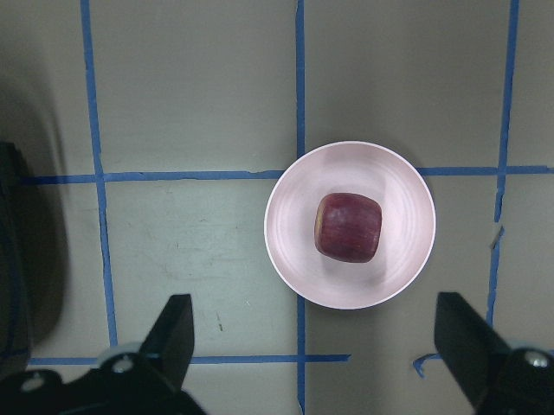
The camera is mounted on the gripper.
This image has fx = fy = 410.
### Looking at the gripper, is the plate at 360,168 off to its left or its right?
right

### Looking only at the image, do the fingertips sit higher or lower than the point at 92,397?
higher

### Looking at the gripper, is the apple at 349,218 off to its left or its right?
right

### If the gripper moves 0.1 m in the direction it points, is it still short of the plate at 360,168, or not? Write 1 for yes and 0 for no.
1

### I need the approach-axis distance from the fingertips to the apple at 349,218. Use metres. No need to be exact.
0.25 m

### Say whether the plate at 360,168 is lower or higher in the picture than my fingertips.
higher

